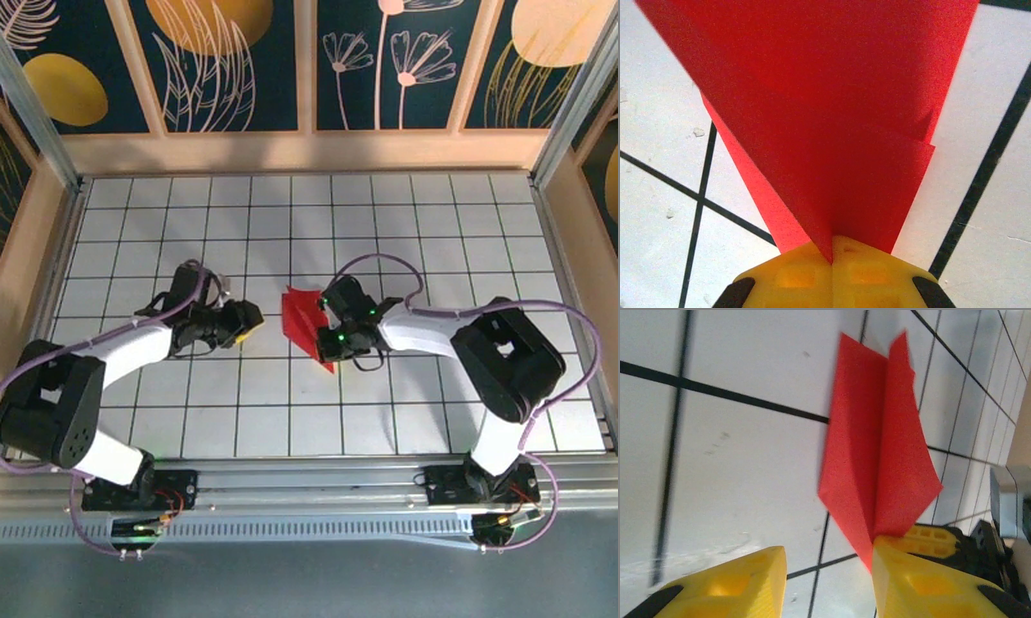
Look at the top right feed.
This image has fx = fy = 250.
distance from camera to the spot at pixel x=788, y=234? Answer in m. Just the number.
0.102
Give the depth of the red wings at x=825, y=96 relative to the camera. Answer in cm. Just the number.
8.4
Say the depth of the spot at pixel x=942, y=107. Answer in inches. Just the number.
2.9
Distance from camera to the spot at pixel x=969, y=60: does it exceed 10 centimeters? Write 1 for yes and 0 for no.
0
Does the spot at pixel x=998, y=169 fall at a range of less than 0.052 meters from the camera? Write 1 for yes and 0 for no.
0
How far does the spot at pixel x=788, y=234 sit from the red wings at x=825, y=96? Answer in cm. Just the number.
5.6
